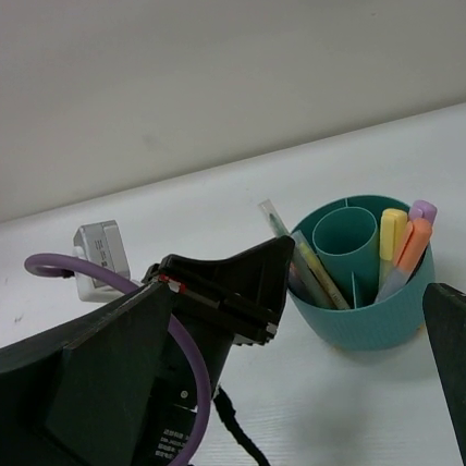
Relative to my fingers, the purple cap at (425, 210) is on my right.
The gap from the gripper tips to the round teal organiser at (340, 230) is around 286 millimeters.
